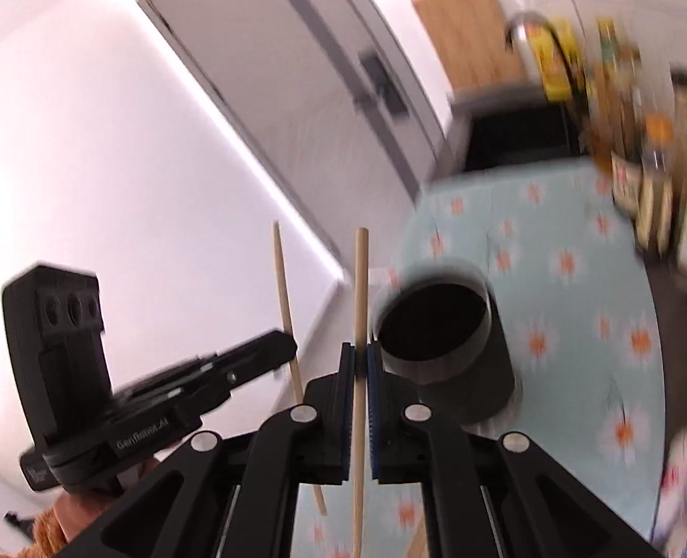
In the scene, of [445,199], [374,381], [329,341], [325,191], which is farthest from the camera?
[329,341]

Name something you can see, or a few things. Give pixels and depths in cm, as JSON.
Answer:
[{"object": "holder", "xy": [464, 377], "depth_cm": 19.8}]

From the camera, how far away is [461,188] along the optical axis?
60.8 centimetres

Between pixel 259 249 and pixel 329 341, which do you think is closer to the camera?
pixel 259 249

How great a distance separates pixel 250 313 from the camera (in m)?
1.533

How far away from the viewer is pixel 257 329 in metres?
1.561

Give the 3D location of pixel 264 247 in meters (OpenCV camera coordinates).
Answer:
(-0.412, -0.162, 1.610)

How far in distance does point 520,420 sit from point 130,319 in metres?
1.322

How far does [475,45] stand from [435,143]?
16.94 inches

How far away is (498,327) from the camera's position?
0.687 feet

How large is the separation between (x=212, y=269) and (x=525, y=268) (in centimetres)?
131.0

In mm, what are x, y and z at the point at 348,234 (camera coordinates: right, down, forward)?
(26, -240, 1705)

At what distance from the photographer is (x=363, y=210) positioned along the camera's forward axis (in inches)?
60.04

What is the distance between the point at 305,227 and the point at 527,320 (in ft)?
5.053

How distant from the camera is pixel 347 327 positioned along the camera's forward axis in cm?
182.7

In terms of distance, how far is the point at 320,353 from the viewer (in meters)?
1.802

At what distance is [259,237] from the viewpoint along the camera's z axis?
158.8 centimetres

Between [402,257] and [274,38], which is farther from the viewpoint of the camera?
[274,38]
